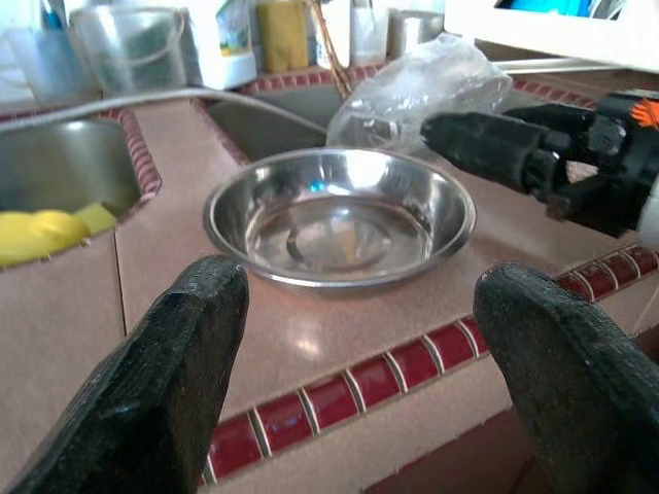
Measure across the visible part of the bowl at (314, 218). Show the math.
Physical size ~ 13.6 cm
Edge pixels: (205, 218), (475, 218)
Apparent size = 475 - 205 = 270 px
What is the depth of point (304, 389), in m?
0.160
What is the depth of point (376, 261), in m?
0.225
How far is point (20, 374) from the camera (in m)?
0.167
